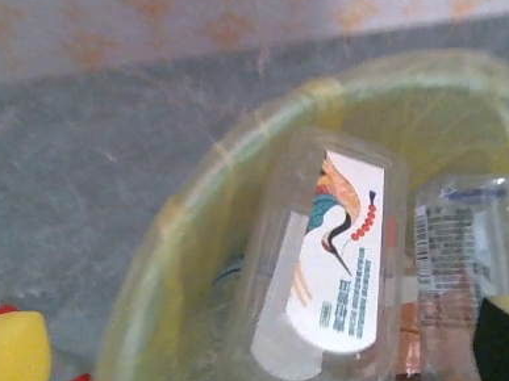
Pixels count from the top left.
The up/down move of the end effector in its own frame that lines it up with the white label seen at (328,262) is 5 cm down.
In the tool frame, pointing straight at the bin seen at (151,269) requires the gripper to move down.
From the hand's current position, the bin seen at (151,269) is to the left.
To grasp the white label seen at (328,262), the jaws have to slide right.
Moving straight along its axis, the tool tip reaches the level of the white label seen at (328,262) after 8 cm.
